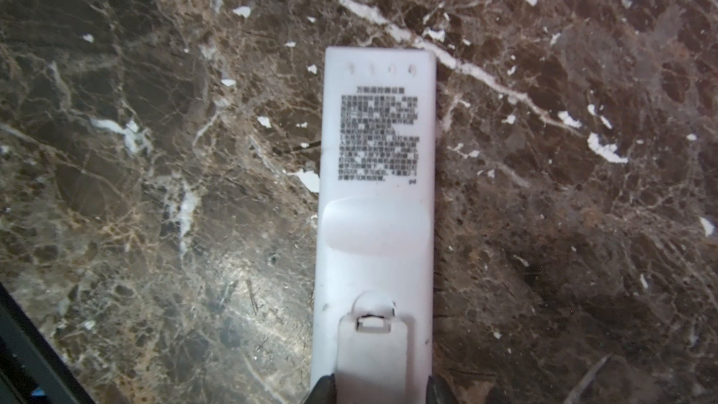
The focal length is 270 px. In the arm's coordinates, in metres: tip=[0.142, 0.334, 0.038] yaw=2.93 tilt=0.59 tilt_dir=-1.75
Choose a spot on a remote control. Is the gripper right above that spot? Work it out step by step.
Remote control: at (377, 221)
Going straight down, the gripper lands at: (376, 388)
Gap right in the image ≈ 0.000 m
Gap up in the image ≈ 0.058 m
Image right, in the arm's axes = (cos(yaw), sin(yaw)) = (cos(2.93), sin(2.93)) = (-0.978, 0.210)
Image up, in the arm's axes = (-sin(yaw), cos(yaw)) = (-0.210, -0.978)
Move = gap right × image right + gap up × image up = 0.000 × (-0.978, 0.210) + 0.058 × (-0.210, -0.978) = (-0.012, -0.057) m
New position = tip + move = (0.142, 0.334) + (-0.012, -0.057) = (0.130, 0.277) m
Distance to move = √((-0.012)² + (-0.057)²) = 0.058 m
Lined up (within 0.02 m)? 0.058 ≥ 0.02, so no
